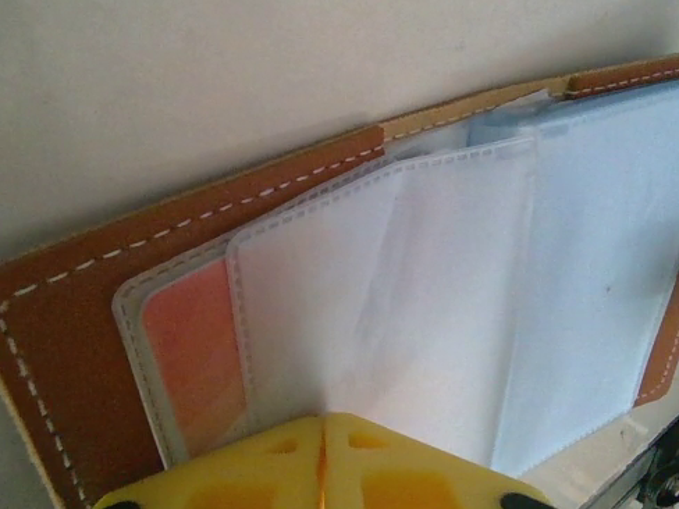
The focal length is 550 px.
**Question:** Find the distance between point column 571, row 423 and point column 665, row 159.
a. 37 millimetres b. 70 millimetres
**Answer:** b

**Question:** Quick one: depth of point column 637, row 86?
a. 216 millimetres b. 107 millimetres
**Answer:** b

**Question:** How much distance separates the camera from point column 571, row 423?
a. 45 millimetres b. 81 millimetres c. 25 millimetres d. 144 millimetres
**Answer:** d

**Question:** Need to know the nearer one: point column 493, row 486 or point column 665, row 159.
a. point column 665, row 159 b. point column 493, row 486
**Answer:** b

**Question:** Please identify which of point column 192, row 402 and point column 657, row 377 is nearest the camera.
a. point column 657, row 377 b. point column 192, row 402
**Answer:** b

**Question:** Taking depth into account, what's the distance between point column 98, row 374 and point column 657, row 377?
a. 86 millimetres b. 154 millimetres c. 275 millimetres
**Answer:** b

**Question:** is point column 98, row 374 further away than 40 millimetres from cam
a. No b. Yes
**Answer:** b

